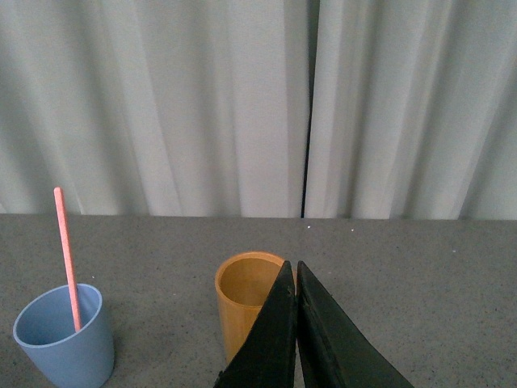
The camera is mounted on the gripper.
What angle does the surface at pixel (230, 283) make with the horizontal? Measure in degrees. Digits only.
75
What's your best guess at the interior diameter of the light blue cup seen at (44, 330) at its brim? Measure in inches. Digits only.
2.8
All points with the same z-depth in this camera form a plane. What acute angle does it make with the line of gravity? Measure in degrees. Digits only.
29
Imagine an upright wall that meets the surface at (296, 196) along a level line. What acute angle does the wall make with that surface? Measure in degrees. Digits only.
1
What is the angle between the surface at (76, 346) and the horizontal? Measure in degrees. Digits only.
86
